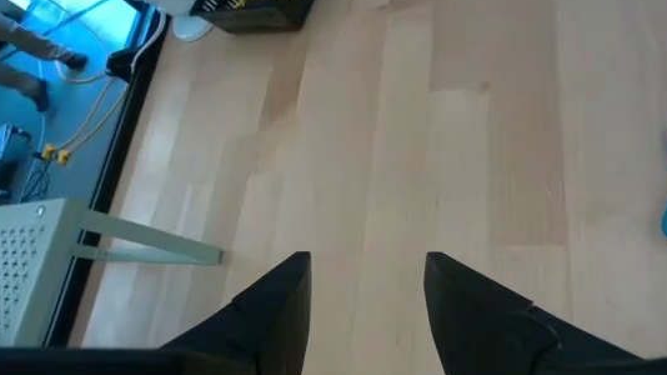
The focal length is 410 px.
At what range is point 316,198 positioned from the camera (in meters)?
0.36

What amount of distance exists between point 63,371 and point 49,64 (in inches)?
167.59

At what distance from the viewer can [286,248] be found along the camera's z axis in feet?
1.17

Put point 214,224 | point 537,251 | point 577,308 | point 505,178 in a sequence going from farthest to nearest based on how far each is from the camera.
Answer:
point 214,224
point 505,178
point 537,251
point 577,308

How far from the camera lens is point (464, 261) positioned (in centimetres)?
27.5

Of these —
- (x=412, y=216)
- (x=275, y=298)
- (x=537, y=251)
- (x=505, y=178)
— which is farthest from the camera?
(x=412, y=216)

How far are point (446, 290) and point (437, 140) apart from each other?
245 millimetres

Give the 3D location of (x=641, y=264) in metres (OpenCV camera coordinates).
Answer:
(0.173, 0.043, 0.225)

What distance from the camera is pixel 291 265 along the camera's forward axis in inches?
3.69

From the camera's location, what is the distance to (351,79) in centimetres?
39.2

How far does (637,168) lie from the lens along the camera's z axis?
0.799 ft

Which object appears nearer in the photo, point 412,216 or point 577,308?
point 577,308

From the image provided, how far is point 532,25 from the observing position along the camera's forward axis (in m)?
0.32

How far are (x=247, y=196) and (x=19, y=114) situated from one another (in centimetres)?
390.3

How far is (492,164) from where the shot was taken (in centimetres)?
29.0

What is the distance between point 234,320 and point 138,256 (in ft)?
1.47

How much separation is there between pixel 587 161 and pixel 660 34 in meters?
0.10

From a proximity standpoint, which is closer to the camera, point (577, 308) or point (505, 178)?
point (577, 308)

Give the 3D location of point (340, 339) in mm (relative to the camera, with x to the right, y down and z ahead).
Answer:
(5, 113, 298)

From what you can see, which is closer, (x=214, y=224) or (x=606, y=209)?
(x=606, y=209)

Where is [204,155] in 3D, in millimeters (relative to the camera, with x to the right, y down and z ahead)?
(-150, -37, 467)

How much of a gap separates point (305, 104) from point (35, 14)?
4.64 meters

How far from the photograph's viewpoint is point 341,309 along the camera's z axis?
0.31m
